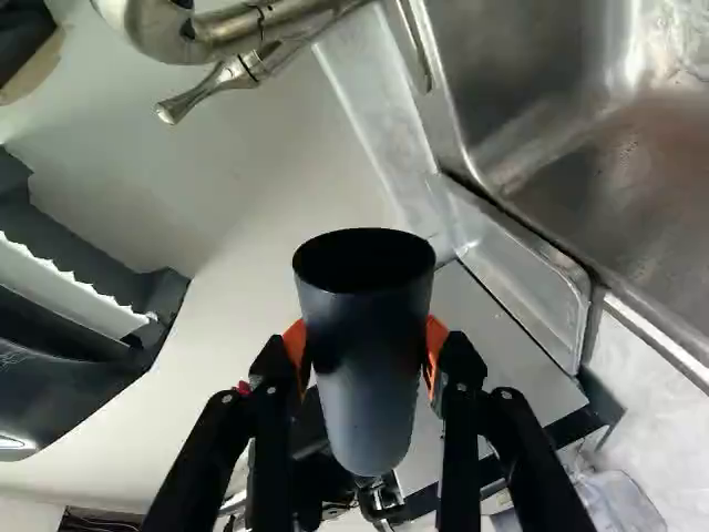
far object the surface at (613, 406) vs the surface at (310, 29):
the surface at (613, 406)
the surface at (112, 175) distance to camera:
40 centimetres
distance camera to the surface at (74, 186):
39 centimetres
